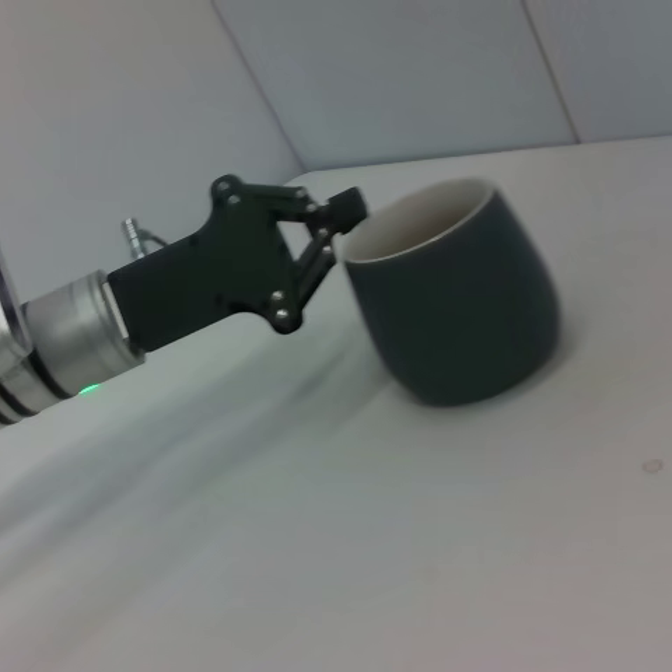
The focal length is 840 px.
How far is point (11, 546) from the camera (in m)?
0.533
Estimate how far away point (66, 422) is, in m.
0.667
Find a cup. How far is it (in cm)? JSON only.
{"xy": [457, 294], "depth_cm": 38.2}
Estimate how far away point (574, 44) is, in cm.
56.2
